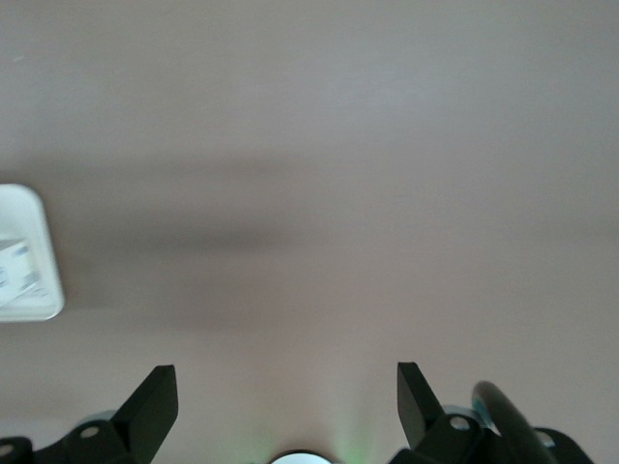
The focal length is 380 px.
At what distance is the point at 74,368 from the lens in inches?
25.43

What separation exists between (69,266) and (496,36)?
27.94 inches

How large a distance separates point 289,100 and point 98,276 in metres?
0.408

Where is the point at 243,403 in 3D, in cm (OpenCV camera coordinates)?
(-12.3, 30.5, 66.8)

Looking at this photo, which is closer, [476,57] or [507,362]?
[476,57]

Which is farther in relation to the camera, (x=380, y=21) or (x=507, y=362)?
(x=507, y=362)

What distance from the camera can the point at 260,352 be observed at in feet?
2.083

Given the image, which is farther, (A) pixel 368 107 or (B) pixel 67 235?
(B) pixel 67 235

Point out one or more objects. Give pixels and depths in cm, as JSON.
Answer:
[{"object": "tray", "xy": [29, 257], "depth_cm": 57.3}]

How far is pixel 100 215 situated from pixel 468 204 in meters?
0.555

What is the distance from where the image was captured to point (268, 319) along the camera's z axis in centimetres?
61.7

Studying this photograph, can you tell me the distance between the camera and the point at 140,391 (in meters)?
0.126

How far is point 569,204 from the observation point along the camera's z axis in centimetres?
55.8

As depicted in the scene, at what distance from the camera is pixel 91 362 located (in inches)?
25.27

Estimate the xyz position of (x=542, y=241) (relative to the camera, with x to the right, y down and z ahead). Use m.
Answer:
(0.357, 0.012, 0.575)

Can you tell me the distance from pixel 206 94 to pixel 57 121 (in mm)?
217

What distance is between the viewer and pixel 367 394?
26.05 inches

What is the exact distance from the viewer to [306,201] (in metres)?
0.558
